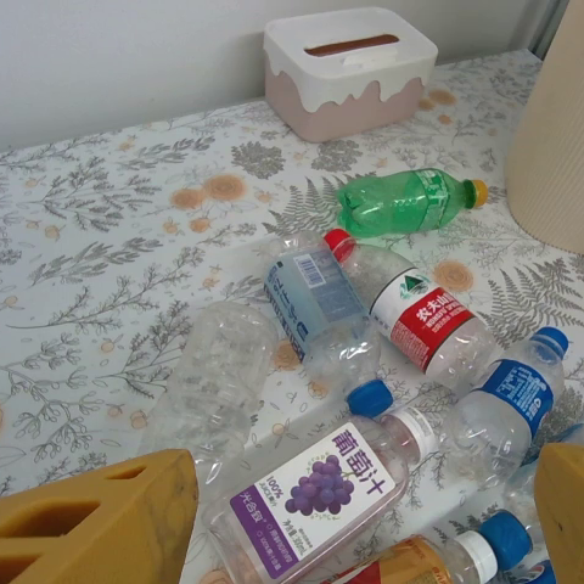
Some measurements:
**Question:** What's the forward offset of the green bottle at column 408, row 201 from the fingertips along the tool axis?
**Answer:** 38.3 centimetres

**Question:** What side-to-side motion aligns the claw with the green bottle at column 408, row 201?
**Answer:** 4.4 centimetres right

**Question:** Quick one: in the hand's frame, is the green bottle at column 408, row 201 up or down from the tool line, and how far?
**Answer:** 4.6 centimetres down

